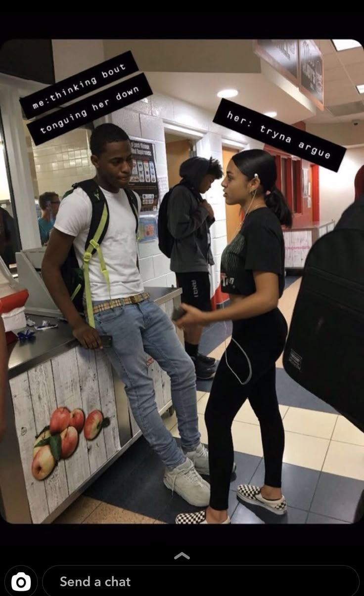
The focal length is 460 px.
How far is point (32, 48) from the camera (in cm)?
265.7
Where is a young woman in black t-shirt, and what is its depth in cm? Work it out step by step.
Pixel: (248, 337)
Endpoints: (227, 522), (259, 149)
Size in pixels = √((259 − 227)² + (522 − 149)²) = 374 px
Actual size ≈ 146.0 cm
Depth = focal length × actual size / size in pixels = 460 × 146.0 / 374 = 179.6 cm
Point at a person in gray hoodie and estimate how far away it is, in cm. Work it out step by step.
Pixel: (194, 246)
Endpoints: (192, 157), (197, 377)
Size in pixels = √((197 − 192)² + (377 − 157)²) = 220 px
Actual size ≈ 165.4 cm
Depth = focal length × actual size / size in pixels = 460 × 165.4 / 220 = 345.8 cm
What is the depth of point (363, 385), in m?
1.184
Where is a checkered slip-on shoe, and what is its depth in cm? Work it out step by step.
Pixel: (195, 518)
Endpoints: (176, 518), (230, 519)
Size in pixels = √((230 − 176)² + (519 − 518)²) = 54 px
Actual size ≈ 24.5 cm
Depth = focal length × actual size / size in pixels = 460 × 24.5 / 54 = 208.7 cm
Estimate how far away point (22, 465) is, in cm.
191.9
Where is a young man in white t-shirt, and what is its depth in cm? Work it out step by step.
Pixel: (128, 315)
Endpoints: (92, 133), (191, 502)
Size in pixels = √((191 − 92)² + (502 − 133)²) = 382 px
Actual size ≈ 177.3 cm
Depth = focal length × actual size / size in pixels = 460 × 177.3 / 382 = 213.5 cm
